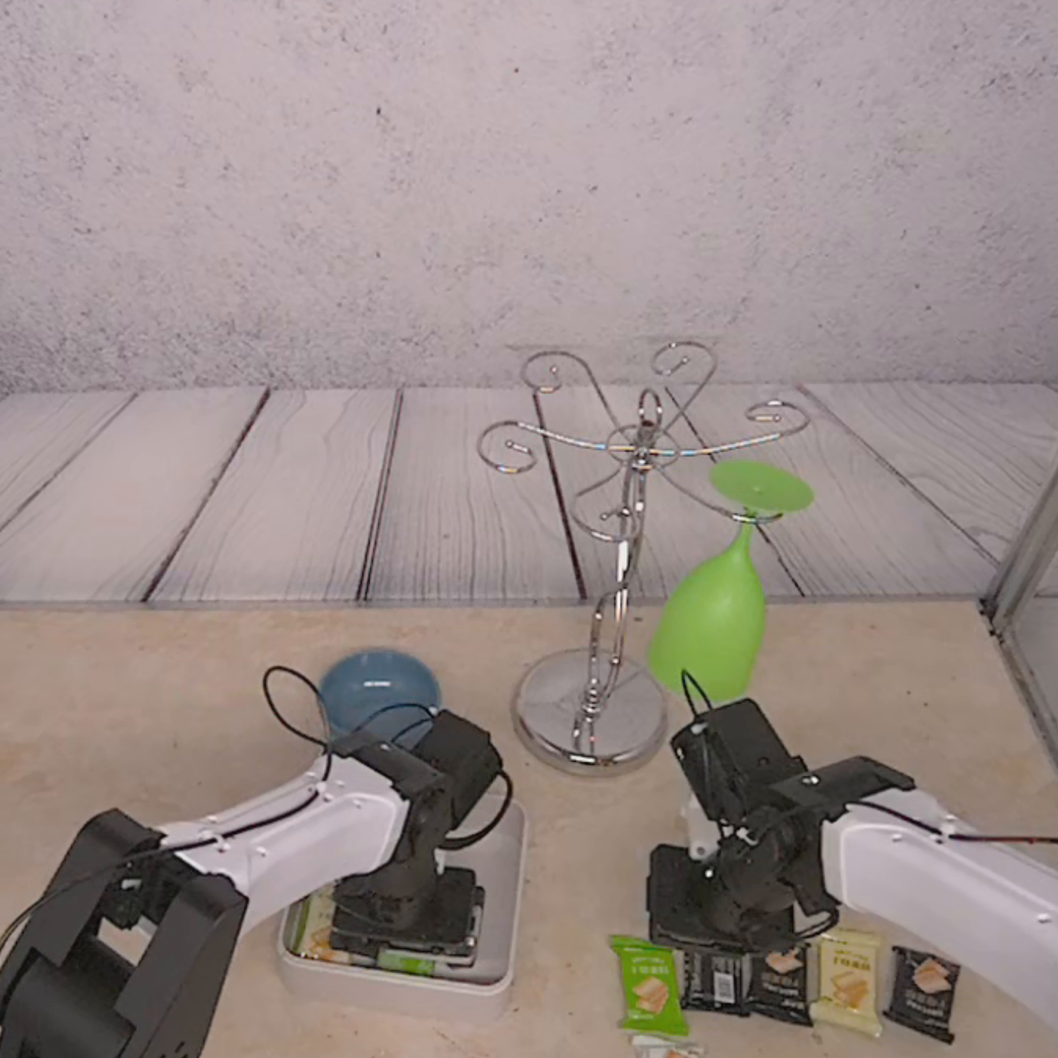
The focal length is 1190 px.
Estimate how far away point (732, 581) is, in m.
0.884
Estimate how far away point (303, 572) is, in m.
1.242
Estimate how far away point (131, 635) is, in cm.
123.0
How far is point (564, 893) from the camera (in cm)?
101.2
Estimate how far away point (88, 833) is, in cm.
58.3
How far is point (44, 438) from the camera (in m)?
1.123
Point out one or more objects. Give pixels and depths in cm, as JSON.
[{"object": "pale yellow cookie packet", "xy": [847, 964], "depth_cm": 95.9}, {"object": "green cookie packet", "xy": [651, 980], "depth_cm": 94.9}, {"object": "chrome wine glass rack", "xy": [600, 710], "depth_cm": 112.6}, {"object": "blue ceramic bowl", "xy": [364, 696], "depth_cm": 112.7}, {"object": "green plastic wine glass", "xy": [709, 617], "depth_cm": 89.6}]
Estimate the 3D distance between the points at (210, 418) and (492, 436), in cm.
32.9
